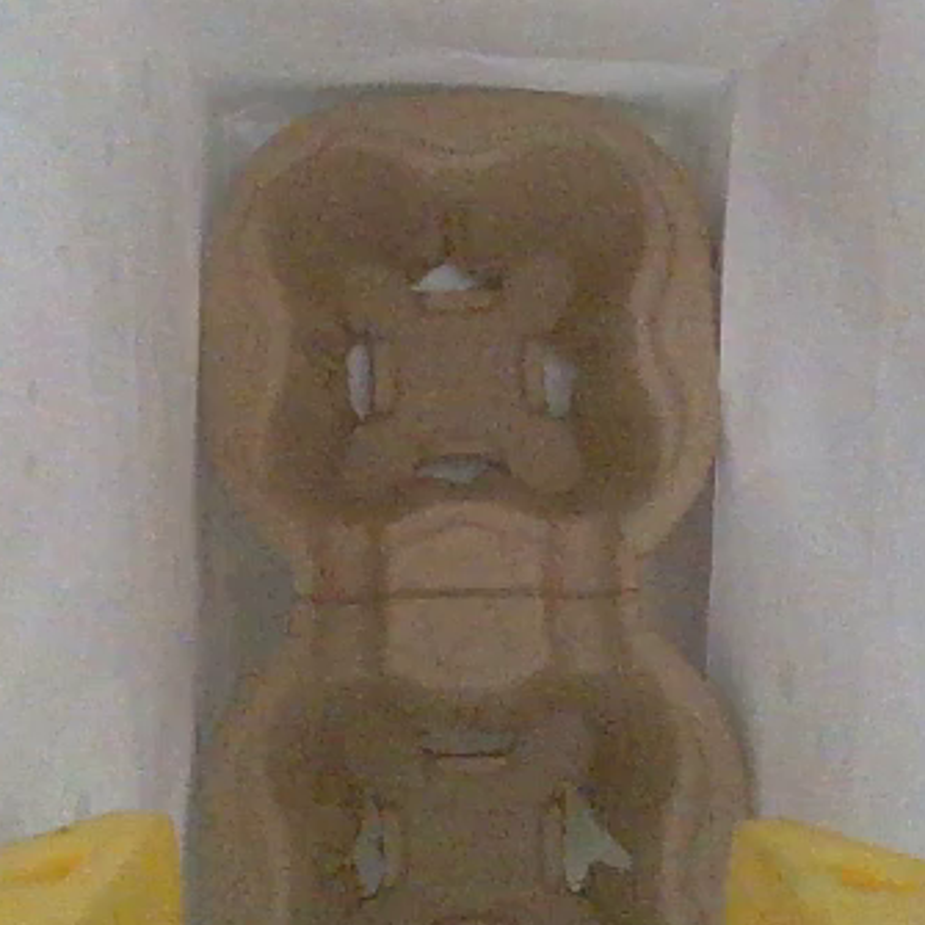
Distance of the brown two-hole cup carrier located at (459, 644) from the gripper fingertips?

approx. 0.126m

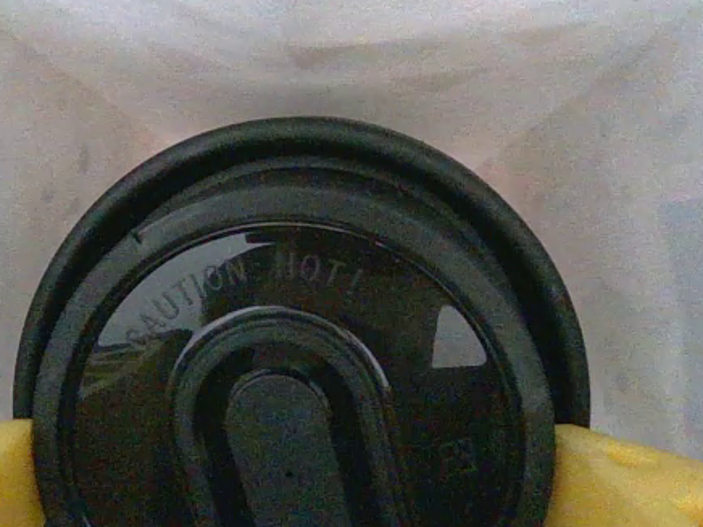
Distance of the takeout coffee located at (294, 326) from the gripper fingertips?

approx. 0.025m

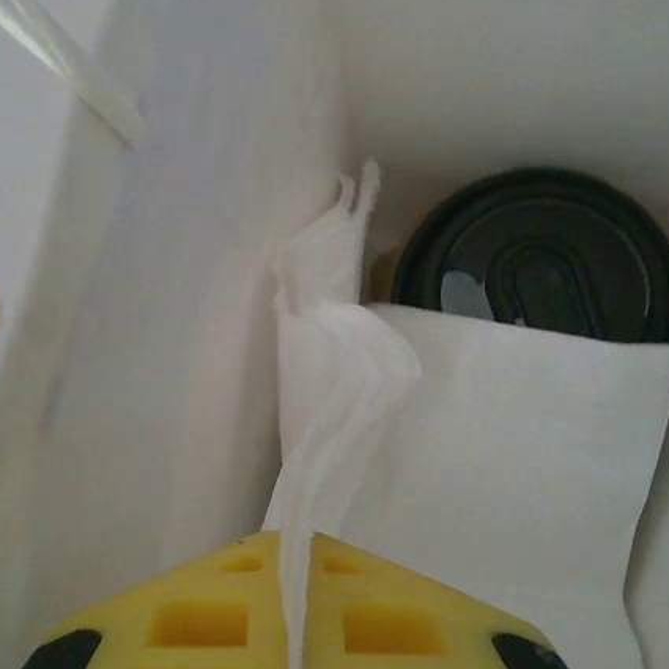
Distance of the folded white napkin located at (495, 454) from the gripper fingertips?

approx. 0.100m

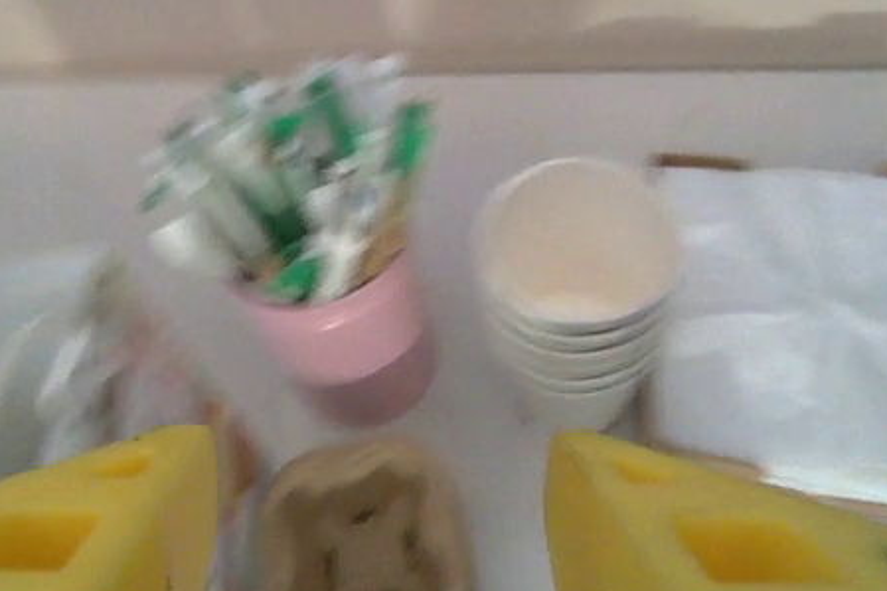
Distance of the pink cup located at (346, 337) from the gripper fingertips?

approx. 0.324m

